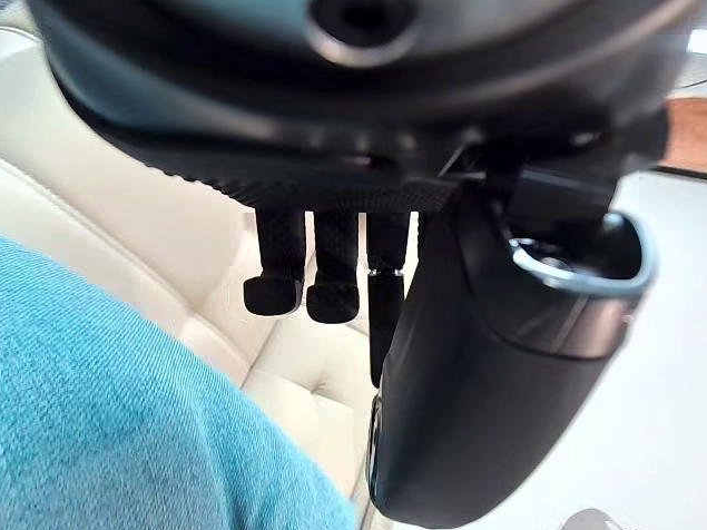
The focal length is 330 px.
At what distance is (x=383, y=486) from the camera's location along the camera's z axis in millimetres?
75

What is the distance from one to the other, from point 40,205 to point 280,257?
367mm

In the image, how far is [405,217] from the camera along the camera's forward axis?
0.406ft

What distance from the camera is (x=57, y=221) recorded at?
36.1 cm

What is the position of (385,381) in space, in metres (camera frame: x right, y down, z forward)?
(0.007, 0.026, 0.071)

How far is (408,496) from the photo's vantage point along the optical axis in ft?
0.220

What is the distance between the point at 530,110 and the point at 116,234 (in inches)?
19.03

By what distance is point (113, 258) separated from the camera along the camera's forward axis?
0.417 meters

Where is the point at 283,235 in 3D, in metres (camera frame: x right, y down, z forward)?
(-0.027, -0.011, 0.130)

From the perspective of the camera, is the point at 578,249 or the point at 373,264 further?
the point at 373,264

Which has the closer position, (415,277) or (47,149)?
(415,277)

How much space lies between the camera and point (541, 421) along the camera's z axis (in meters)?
0.046

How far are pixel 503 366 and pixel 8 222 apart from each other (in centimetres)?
46.0

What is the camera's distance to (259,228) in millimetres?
130

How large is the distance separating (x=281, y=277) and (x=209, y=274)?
0.487 meters

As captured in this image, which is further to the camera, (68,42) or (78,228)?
(78,228)

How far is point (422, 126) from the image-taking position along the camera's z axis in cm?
4.7

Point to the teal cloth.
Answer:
(121, 422)
